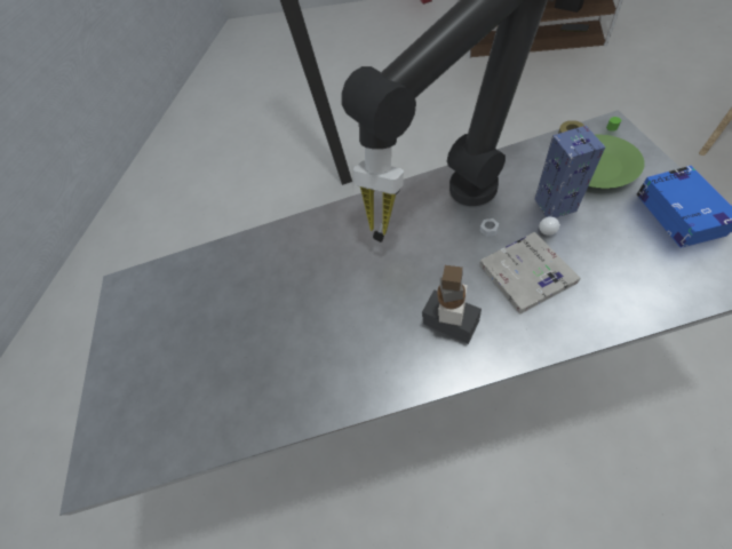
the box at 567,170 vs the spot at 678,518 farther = the spot at 678,518
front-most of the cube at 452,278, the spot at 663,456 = the cube at 452,278
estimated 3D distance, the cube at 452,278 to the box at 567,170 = 378 mm
